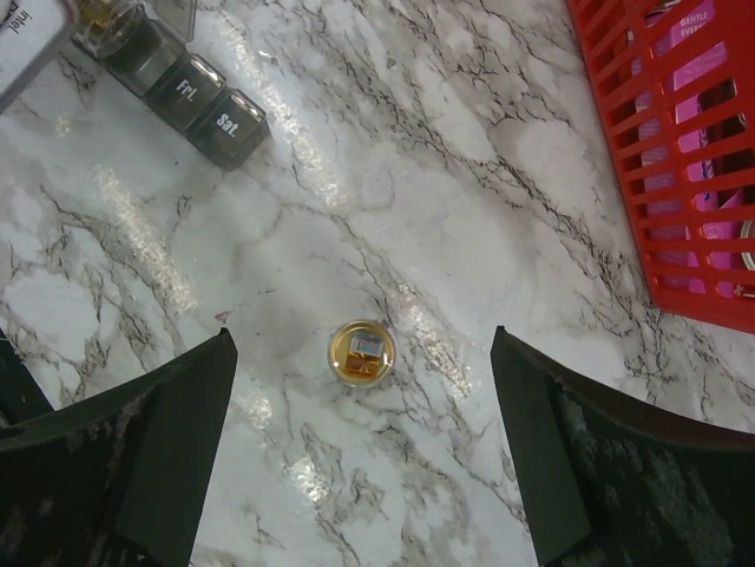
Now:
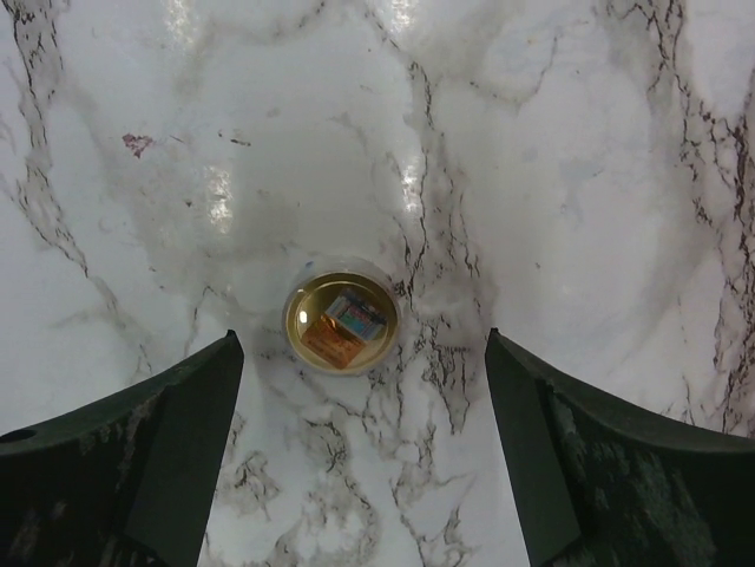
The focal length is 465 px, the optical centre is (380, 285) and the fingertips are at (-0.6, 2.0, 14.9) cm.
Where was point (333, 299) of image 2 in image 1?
[350, 341]
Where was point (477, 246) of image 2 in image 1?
[411, 280]
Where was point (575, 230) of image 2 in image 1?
[455, 247]
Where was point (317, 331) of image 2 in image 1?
[351, 363]
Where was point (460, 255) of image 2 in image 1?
[405, 289]
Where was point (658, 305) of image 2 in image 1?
[528, 260]
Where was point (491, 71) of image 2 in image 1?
[368, 200]
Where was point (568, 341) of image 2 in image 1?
[493, 306]
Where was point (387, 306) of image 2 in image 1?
[380, 332]
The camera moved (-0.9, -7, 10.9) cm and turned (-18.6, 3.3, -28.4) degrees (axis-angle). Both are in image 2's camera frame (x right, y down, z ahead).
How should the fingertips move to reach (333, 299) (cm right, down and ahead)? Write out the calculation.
In image 1: (350, 341)
Lens distortion: small
Corrected for the turn = (350, 341) rotated by (18.6, -3.3, 28.4) degrees = (337, 166)
Parallax in y = 166 − 299 = -133 px
Pixels from centre = 166 − 285 = -119 px
Depth = (focal length × move down − pixels from centre × move ahead) ÷ parallax = (465 × (-7) − (-119) × 10.9) ÷ (-133) = (-3255 − (-1297.1)) ÷ (-133) = -1957.9 ÷ (-133) = 14.7 cm
Right of the camera = (x − centre x) × depth ÷ focal length = (333 − 380) × 14.7 ÷ 465 = -1.5 cm
Down from the camera = (y − centre y) × depth ÷ focal length = (299 − 285) × 14.7 ÷ 465 = 0.4 cm
From the fingertips = (right, down, depth) − fingertips = (-1.5, 0.4, 14.7) − (-0.6, 2.0, 14.9) = (-0.9, -1.6, -0.2) cm
If I closed now, would that point be between the fingertips? maybe
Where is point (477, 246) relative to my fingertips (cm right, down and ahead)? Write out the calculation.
In image 1: (411, 280)
Lens distortion: small
Corrected for the turn = (411, 280) rotated by (18.6, -3.3, 28.4) degrees = (423, 140)
Parallax in y = 140 − 246 = -106 px
Pixels from centre = 140 − 285 = -145 px
Depth = (focal length × move down − pixels from centre × move ahead) ÷ parallax = (465 × (-7) − (-145) × 10.9) ÷ (-106) = (-3255 − (-1580.5)) ÷ (-106) = -1674.5 ÷ (-106) = 15.8 cm
Right of the camera = (x − centre x) × depth ÷ focal length = (477 − 380) × 15.8 ÷ 465 = 3.3 cm
Down from the camera = (y − centre y) × depth ÷ focal length = (246 − 285) × 15.8 ÷ 465 = -1.3 cm
From the fingertips = (right, down, depth) − fingertips = (3.3, -1.3, 15.8) − (-0.6, 2.0, 14.9) = (3.9, -3.3, 0.9) cm
If I closed now, would that point be between the fingertips? no
